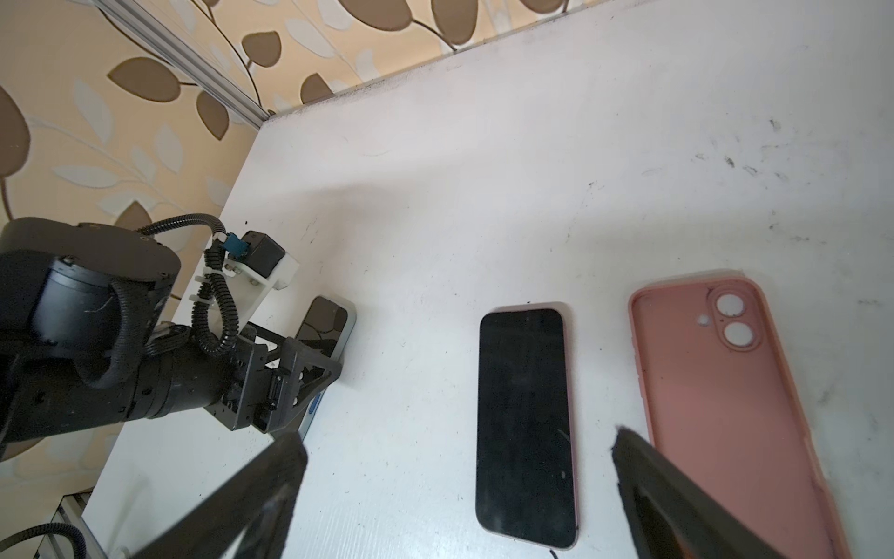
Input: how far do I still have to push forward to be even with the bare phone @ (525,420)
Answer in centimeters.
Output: roughly 10.0 centimeters
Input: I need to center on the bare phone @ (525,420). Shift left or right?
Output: right
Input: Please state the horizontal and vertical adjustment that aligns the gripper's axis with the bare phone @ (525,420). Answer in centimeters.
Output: 5.2 centimeters to the right, then 10.7 centimeters down
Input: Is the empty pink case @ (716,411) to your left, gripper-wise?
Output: no
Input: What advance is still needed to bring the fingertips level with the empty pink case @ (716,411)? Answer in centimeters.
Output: roughly 7.2 centimeters
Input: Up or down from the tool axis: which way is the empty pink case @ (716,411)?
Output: down
